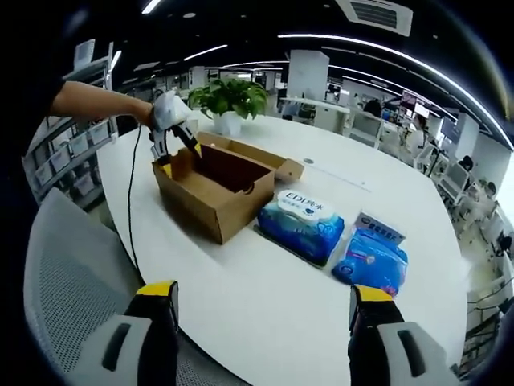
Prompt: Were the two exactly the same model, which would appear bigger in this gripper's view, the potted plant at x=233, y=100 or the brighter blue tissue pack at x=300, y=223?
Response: The brighter blue tissue pack

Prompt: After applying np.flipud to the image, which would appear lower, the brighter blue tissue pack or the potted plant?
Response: The potted plant

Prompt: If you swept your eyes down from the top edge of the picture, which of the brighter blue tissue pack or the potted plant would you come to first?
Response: The potted plant

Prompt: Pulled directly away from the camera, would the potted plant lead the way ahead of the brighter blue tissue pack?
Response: Yes

